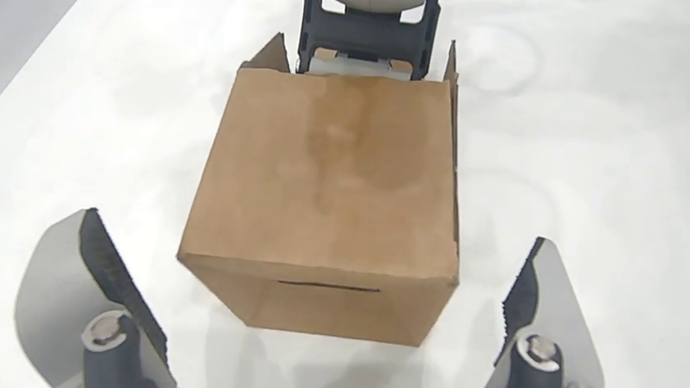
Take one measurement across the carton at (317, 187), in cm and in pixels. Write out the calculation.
Real size ≈ 7.8 cm
Edge pixels: (201, 178), (457, 200)
Apparent size = √((457 - 201)² + (200 - 178)²) = 257 px
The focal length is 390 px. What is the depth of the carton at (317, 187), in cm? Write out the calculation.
Depth = focal length · real size / apparent size = 390 · 7.8 / 257 = 11.8 cm
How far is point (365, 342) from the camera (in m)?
0.176
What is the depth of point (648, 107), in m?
0.236
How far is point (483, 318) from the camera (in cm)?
17.9
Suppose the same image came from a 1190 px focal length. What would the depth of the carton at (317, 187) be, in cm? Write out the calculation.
Depth = focal length · real size / apparent size = 1190 · 7.8 / 257 = 36.1 cm
